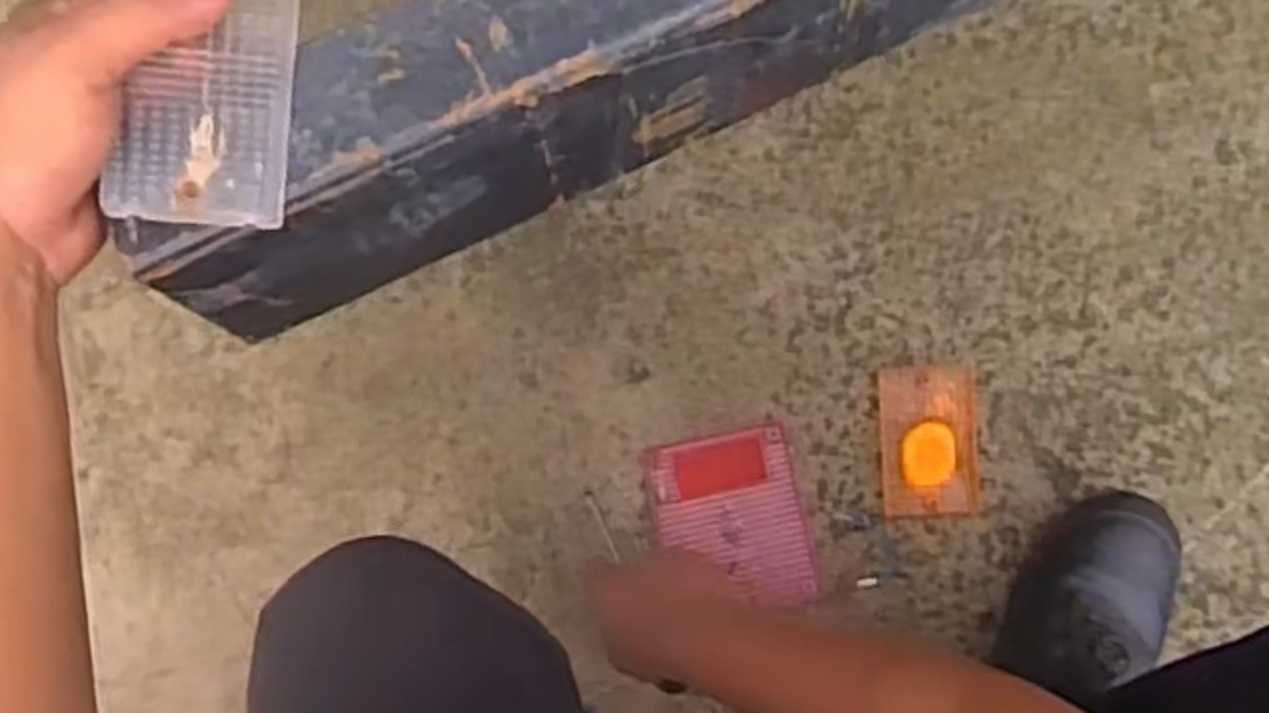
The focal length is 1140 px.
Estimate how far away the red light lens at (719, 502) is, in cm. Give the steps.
Opposite edges: (747, 428), (782, 602)
Actual span: about 14.4 cm
Span in the image = sqrt((782 - 747)^2 + (602 - 428)^2) = 177 px
Distance from the camera = focal length * actual span / span in the image = 1140 * 14.4 / 177 = 92.7 cm
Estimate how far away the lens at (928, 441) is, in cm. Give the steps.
Opposite edges: (925, 365), (932, 516)
Actual span: about 12.4 cm
Span in the image = sqrt((932 - 925)^2 + (516 - 365)^2) = 151 px
Distance from the camera = focal length * actual span / span in the image = 1140 * 12.4 / 151 = 93.6 cm
